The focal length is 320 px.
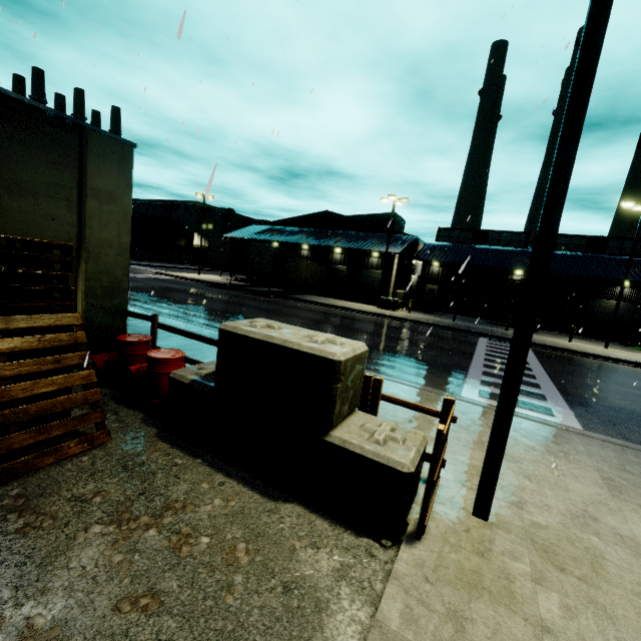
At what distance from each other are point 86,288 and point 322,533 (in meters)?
6.61

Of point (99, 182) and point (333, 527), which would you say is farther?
point (99, 182)

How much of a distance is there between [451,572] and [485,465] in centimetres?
125

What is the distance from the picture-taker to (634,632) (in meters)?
2.83

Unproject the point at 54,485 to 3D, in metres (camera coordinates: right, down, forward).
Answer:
(-3.15, 1.95, 3.79)

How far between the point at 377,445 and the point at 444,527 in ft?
4.07

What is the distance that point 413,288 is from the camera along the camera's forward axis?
41375 mm

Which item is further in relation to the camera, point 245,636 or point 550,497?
point 550,497

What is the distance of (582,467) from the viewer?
558cm

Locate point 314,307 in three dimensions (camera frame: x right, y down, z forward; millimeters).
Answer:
(-437, -994, 25438)

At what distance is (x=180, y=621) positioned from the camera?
2.57 metres

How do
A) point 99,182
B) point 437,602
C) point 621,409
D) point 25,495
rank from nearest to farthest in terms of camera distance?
point 437,602 → point 25,495 → point 99,182 → point 621,409

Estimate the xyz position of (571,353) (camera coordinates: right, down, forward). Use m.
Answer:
(15.30, 1.99, 19.55)

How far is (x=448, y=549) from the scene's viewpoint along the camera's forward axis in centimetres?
345

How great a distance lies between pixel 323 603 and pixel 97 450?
12.0 ft

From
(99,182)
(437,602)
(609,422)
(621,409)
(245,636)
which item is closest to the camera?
(245,636)

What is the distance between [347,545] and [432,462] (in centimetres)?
132

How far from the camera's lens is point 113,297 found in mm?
7277

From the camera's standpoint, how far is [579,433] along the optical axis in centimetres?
699

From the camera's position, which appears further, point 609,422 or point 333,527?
point 609,422

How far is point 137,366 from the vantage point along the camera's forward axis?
19.7 feet

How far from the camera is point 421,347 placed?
51.1 ft

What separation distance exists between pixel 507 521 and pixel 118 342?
7.02 metres
